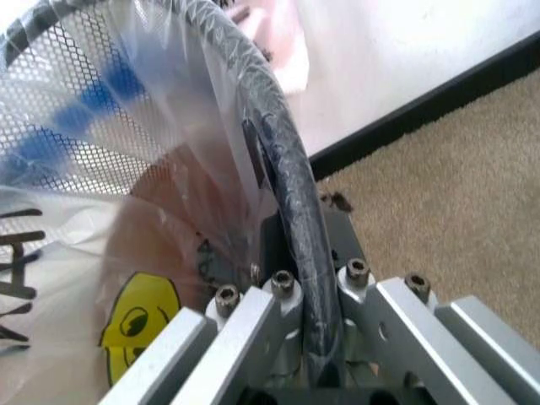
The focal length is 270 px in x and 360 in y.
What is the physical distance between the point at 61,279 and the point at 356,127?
1.483ft

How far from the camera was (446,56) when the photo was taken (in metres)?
0.427

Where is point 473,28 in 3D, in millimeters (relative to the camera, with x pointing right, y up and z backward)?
(309, 198, -403)

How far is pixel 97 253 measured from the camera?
198mm

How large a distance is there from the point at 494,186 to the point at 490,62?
159 millimetres

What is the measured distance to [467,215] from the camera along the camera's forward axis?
397mm

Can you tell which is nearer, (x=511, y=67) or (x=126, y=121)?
(x=126, y=121)

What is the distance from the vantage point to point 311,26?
0.384 metres

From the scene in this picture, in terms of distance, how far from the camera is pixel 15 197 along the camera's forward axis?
17.4cm

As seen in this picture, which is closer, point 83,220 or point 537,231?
point 83,220

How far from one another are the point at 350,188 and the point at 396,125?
0.116 metres

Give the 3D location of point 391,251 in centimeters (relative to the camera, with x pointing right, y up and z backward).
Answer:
(19.4, -5.4, -42.6)

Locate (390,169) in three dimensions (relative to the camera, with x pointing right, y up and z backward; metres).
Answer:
(0.221, 0.049, -0.488)

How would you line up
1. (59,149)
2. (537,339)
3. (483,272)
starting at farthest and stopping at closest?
(483,272) > (537,339) > (59,149)

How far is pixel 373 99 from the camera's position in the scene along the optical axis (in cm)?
46.1

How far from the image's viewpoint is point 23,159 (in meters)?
0.171

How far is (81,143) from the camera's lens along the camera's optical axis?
0.594 feet

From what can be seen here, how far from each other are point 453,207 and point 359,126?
0.178 m

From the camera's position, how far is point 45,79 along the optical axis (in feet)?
0.497

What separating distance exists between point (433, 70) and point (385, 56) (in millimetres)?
90

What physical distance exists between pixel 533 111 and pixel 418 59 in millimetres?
184

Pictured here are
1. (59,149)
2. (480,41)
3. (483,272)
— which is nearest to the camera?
(59,149)

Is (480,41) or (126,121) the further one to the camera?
(480,41)
